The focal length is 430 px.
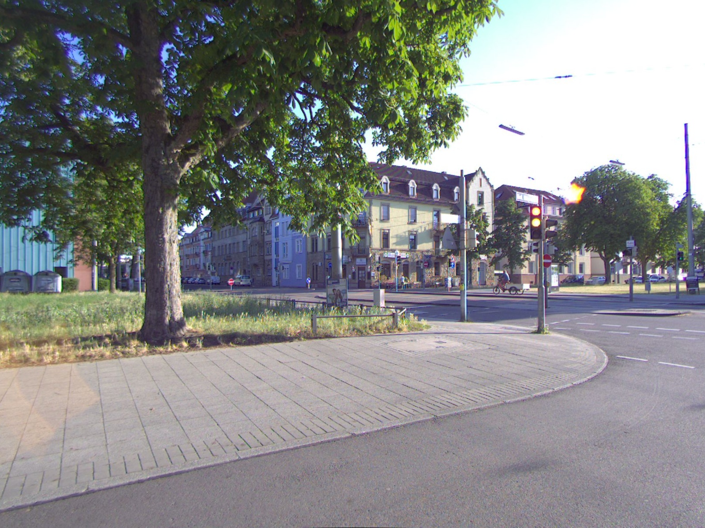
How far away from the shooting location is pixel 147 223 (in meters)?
7.64

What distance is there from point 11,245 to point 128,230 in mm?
33873

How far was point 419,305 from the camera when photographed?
19708 millimetres

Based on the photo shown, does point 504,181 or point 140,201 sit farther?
point 504,181

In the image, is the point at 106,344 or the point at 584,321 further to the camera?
the point at 584,321

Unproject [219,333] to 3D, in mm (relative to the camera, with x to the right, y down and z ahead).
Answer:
(-2462, 1236, 8095)

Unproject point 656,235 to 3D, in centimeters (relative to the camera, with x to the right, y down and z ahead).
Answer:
(4399, -400, 6201)

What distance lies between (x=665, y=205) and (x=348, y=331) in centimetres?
7248

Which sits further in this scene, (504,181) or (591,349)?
(504,181)

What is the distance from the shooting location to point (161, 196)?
7.73 metres

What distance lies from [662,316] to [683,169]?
75.5ft

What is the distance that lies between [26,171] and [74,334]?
5605mm

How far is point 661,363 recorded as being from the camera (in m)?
6.88

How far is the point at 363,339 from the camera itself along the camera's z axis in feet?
27.7

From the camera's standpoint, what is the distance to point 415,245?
59.6 metres

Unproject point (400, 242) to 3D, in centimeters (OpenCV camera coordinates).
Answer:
(643, -280, 5818)

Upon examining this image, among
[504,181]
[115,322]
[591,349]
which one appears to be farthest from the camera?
[504,181]

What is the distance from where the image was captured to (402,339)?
8510mm

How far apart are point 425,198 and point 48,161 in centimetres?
5279

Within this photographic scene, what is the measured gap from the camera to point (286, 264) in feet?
236

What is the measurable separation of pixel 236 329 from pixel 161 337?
1315 millimetres

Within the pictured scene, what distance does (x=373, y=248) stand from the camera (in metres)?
56.0

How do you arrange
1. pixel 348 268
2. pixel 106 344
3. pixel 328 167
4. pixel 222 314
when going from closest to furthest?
pixel 106 344 → pixel 328 167 → pixel 222 314 → pixel 348 268
